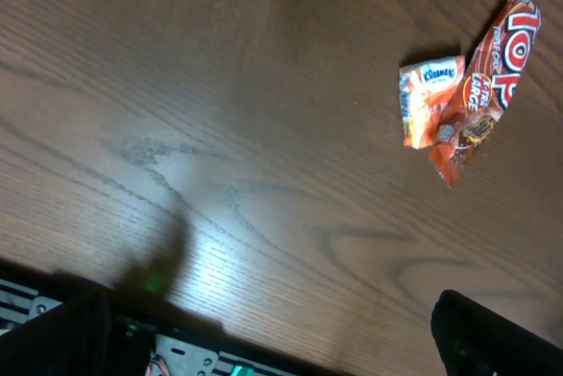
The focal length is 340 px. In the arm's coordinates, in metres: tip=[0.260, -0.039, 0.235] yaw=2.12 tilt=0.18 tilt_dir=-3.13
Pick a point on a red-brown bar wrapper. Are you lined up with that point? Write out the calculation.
Red-brown bar wrapper: at (478, 106)
Where the gripper would land: (246, 147)
Offset right in the picture ≈ 0.203 m
Offset up in the picture ≈ 0.045 m
Picture right, in the arm's axes = (cos(yaw), sin(yaw)) = (cos(2.12), sin(2.12)) = (-0.522, 0.853)
Picture up, in the arm's axes = (-sin(yaw), cos(yaw)) = (-0.853, -0.522)
Move = offset right × picture right + offset up × picture up = 0.203 × (-0.522, 0.853) + 0.045 × (-0.853, -0.522) = (-0.144, 0.150) m
Target = tip + move = (0.260, -0.039) + (-0.144, 0.150) = (0.116, 0.111) m
Distance to move = √((-0.144)² + 0.150²) = 0.208 m
Lined up (within 0.02 m)? 0.208 ≥ 0.02, so no
